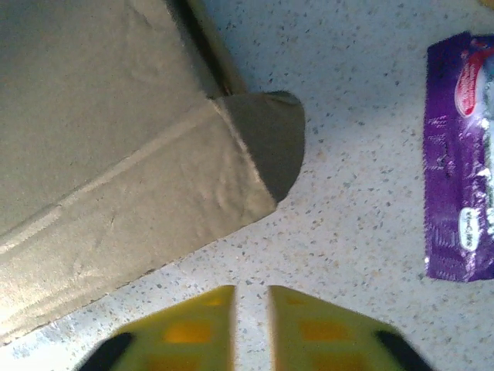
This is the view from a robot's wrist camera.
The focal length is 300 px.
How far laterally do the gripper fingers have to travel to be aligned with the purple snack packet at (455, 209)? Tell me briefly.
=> Something like 12 centimetres to the right.
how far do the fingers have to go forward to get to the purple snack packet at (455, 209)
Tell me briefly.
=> Still 8 centimetres.
